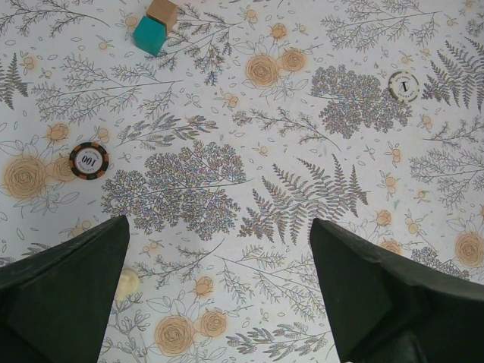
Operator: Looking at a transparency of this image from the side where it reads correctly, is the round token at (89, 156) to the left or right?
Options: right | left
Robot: left
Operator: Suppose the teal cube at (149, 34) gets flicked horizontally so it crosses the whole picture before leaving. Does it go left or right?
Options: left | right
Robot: right
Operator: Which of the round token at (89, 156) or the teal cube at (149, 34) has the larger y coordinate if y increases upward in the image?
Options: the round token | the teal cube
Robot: the teal cube
